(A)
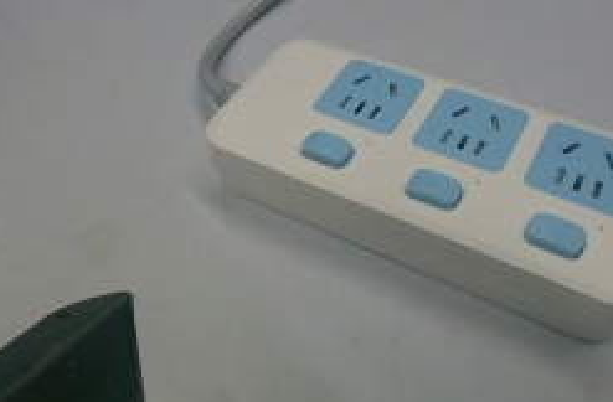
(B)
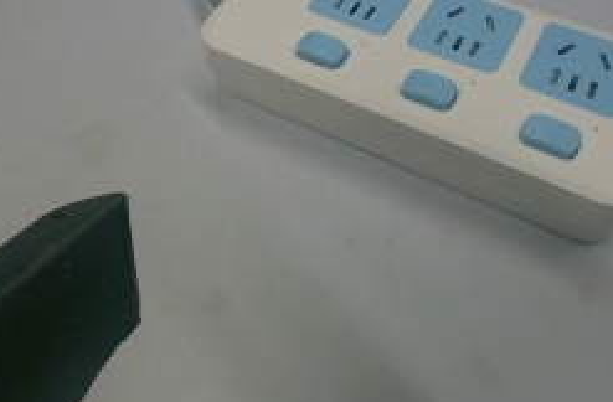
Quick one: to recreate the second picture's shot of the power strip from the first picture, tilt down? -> yes
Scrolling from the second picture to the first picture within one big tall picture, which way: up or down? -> up
